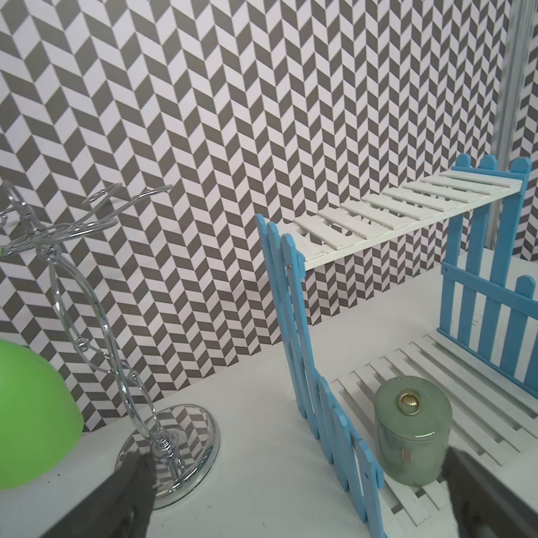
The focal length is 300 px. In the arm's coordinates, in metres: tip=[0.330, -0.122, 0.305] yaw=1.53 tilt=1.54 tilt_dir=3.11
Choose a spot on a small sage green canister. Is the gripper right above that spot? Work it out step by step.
Small sage green canister: at (412, 406)
Spot straight below the gripper: below the picture
Offset right in the picture ~ 0.106 m
Offset up in the picture ~ 0.174 m
Picture right, in the arm's axes = (cos(yaw), sin(yaw)) = (cos(1.53), sin(1.53)) = (0.041, 0.999)
Picture up, in the arm's axes = (-sin(yaw), cos(yaw)) = (-0.999, 0.041)
Move = offset right * picture right + offset up * picture up = 0.106 * (0.041, 0.999) + 0.174 * (-0.999, 0.041) = (-0.169, 0.113) m
Goal = tip + move = (0.330, -0.122) + (-0.169, 0.113) = (0.161, -0.009) m
Distance to move = sqrt((-0.169)**2 + 0.113**2) = 0.203 m
Lined up (within 0.02 m)? 0.203 >= 0.02, so no
